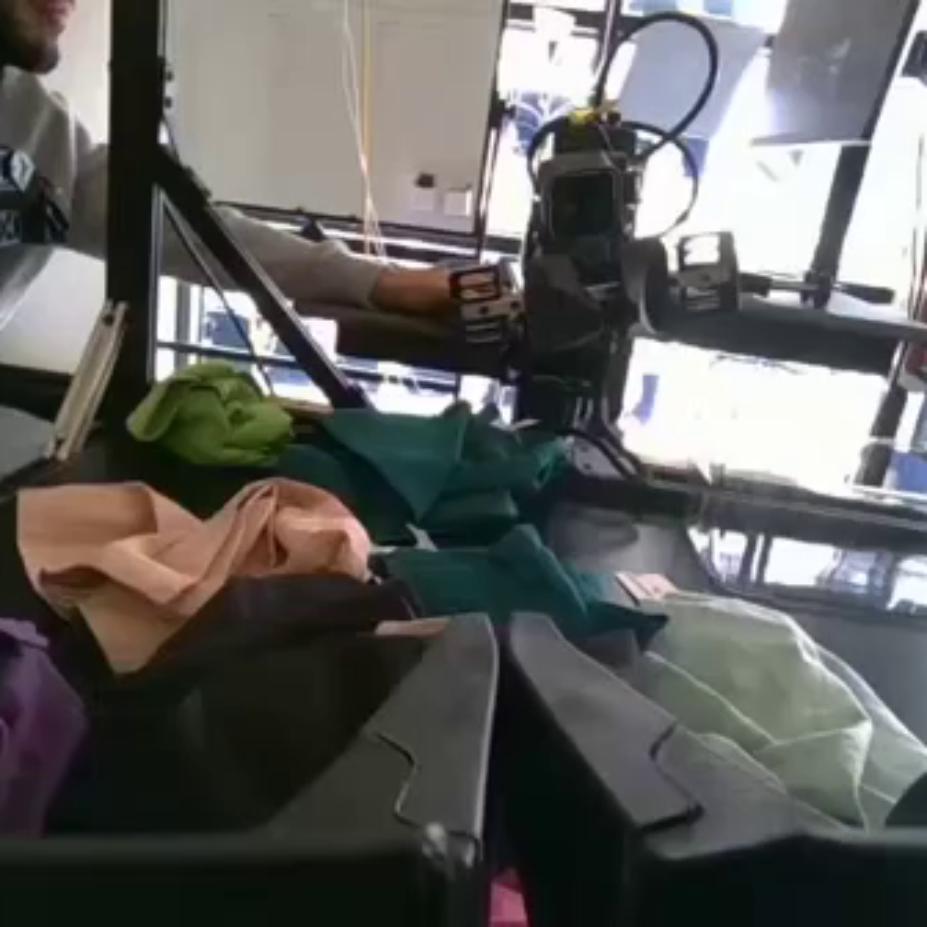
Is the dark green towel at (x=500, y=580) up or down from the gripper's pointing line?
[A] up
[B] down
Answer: [B]
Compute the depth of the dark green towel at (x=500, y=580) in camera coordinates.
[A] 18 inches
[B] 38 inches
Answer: [A]
